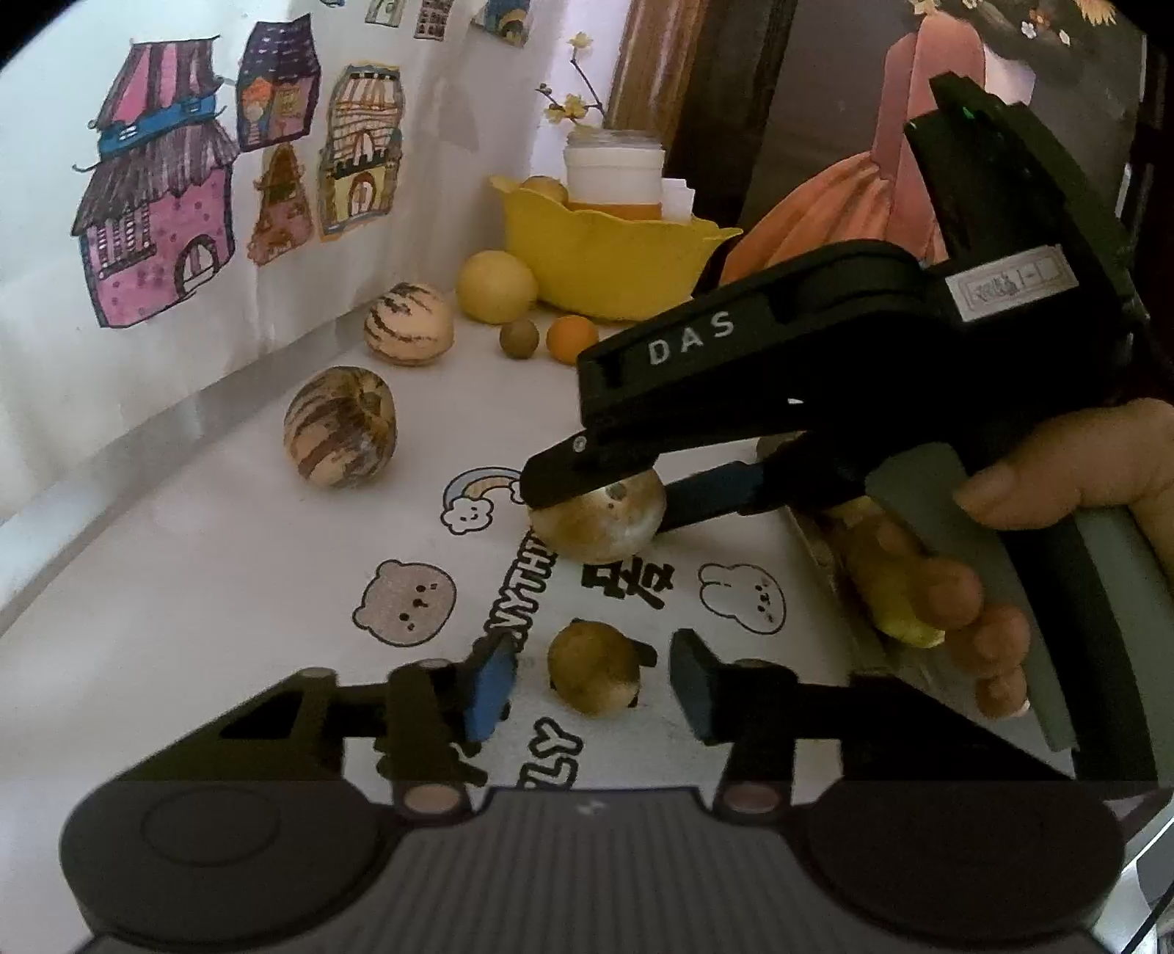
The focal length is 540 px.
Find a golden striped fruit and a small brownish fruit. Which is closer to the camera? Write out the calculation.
Golden striped fruit: pixel (340, 422), depth ≈ 18.7 cm
Small brownish fruit: pixel (593, 664), depth ≈ 14.9 cm
Compare the depths: 14.9 < 18.7
Closer to the camera: small brownish fruit
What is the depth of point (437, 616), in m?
0.17
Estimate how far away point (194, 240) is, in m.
0.15
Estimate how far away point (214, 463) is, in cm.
20.1
